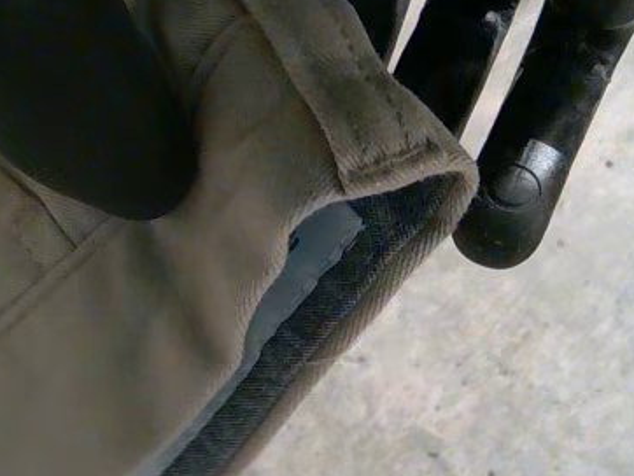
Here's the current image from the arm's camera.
For this image, determine the depth of point 319,450. Report lengths in mm. Leave out the unit.

739

For this image, determine the depth of point 559,415. Report lengths in mm. Leave out the unit.

745

For this image, determine the depth of point 522,415. Report lengths in mm. Leave out the unit.

746

For this image, determine the depth of point 571,252. Report lengths in mm. Leave out the unit.

795

For this image, determine the depth of point 610,340. Report lengths in mm. Leave out the unit.

767

For this image, determine the depth of point 510,475. Report lengths in mm. Leave out the unit.

728

I need to know if point 598,287 is closer than 1700 millimeters to the camera. Reply YES or NO.

YES

